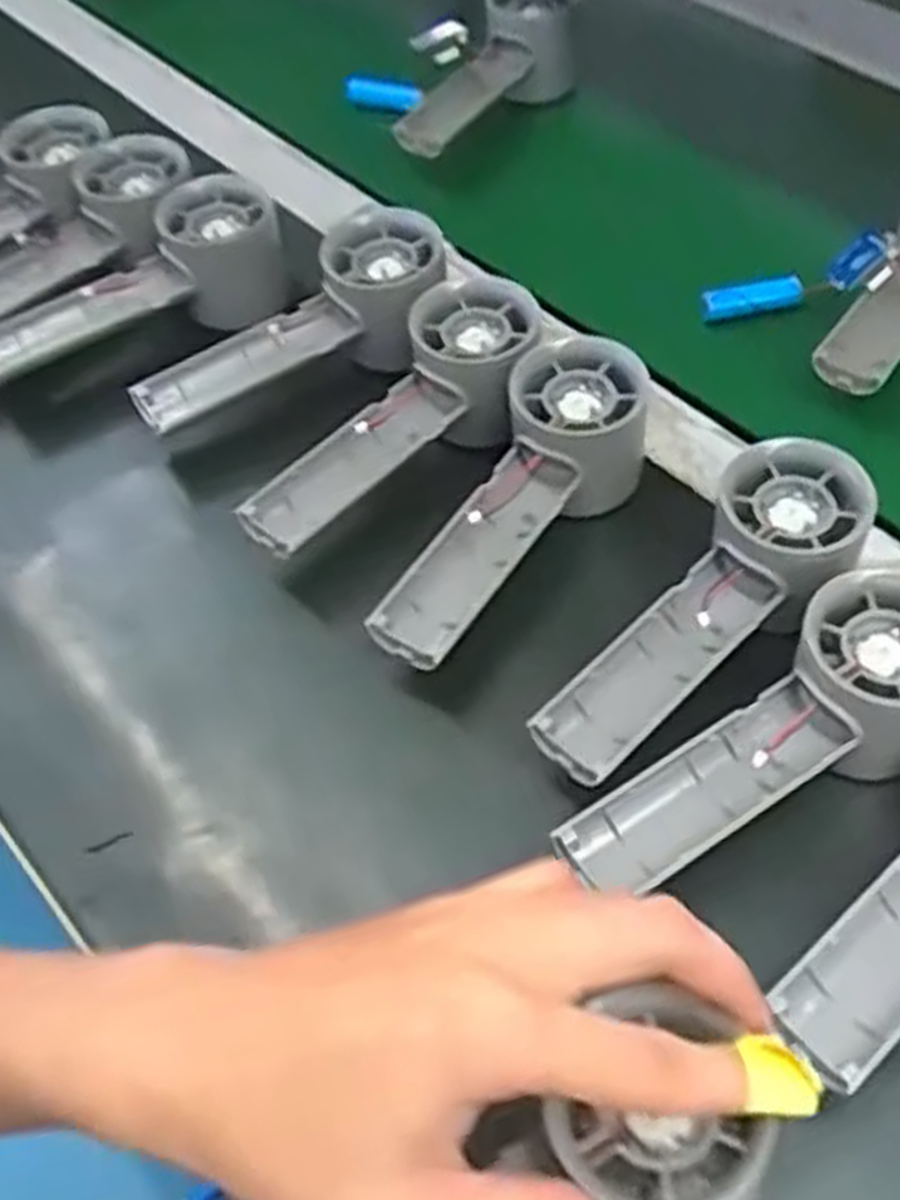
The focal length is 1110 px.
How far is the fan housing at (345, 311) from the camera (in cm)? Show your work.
Endpoints: (155, 435), (428, 216)
Physical size ~ 16.6 cm
Size in the image = sqrt((428 - 155)**2 + (435 - 216)**2) = 350 px
Distance = focal length * physical size / size in the image = 1110 * 16.6 / 350 = 52.6 cm
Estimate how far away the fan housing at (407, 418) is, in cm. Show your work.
Endpoints: (516, 282), (280, 557)
Physical size ~ 15.9 cm
Size in the image = sqrt((516 - 280)**2 + (557 - 282)**2) = 362 px
Distance = focal length * physical size / size in the image = 1110 * 15.9 / 362 = 48.8 cm
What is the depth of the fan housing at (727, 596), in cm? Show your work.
Endpoints: (848, 452), (557, 766)
Physical size ~ 15.7 cm
Size in the image = sqrt((848 - 557)**2 + (766 - 452)**2) = 428 px
Distance = focal length * physical size / size in the image = 1110 * 15.7 / 428 = 40.7 cm
